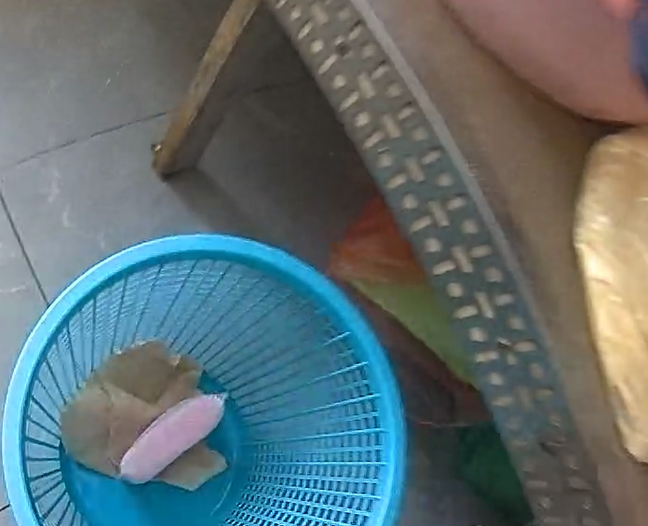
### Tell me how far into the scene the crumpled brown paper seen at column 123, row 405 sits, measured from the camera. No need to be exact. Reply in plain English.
The crumpled brown paper seen at column 123, row 405 sits about 428 millimeters away.

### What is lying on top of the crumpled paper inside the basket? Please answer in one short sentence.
A pink, elongated object is lying on the paper.

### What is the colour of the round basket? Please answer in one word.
Blue

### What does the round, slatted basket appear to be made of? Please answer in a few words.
Moulded plastic

